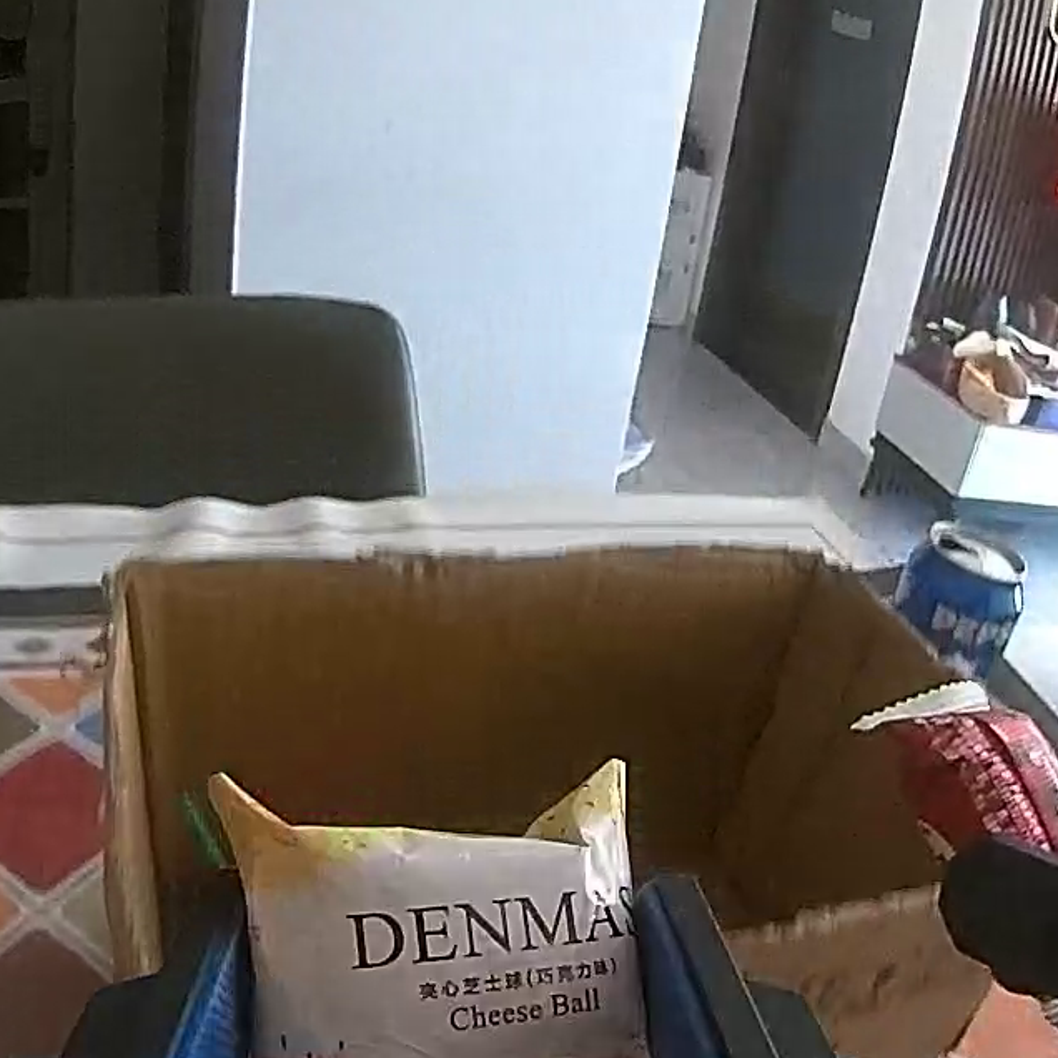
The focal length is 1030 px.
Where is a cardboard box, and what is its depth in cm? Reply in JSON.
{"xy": [353, 689], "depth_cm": 31.1}
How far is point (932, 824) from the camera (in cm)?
14.1
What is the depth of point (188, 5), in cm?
108.0
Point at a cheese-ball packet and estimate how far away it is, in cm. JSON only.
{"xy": [436, 975], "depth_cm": 10.4}
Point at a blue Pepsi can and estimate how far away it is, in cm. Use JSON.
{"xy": [962, 584], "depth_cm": 43.4}
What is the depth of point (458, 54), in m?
1.153
